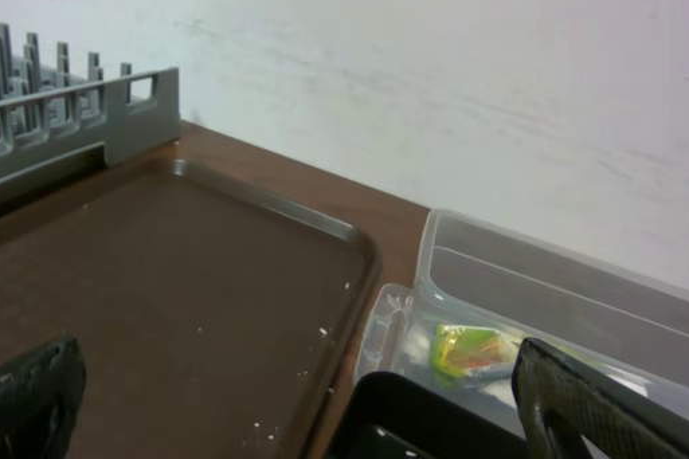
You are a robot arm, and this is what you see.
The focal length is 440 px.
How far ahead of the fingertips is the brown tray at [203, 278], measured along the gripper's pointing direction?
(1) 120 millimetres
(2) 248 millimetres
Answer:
(2) 248 millimetres
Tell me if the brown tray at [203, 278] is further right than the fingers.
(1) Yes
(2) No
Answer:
(2) No
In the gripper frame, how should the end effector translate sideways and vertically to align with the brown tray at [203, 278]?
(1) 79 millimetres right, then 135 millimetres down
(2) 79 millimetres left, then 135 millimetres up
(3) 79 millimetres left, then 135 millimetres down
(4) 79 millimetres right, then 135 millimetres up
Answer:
(3) 79 millimetres left, then 135 millimetres down
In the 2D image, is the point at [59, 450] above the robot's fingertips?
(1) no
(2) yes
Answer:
(1) no
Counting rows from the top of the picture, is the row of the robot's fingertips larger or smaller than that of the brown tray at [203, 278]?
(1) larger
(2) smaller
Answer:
(1) larger
